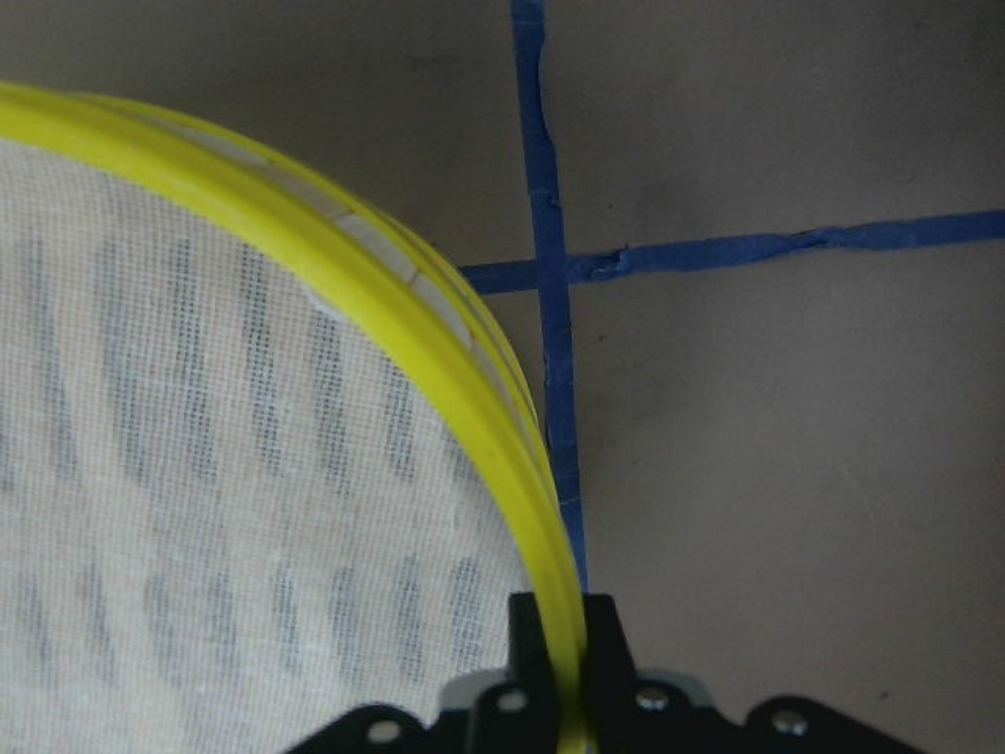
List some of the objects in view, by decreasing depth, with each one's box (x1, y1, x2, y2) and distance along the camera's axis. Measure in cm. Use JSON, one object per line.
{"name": "blue tape", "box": [567, 210, 1005, 283], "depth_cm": 24.7}
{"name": "blue tape", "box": [510, 0, 587, 589], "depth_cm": 24.5}
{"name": "blue tape", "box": [462, 261, 537, 295], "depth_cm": 24.3}

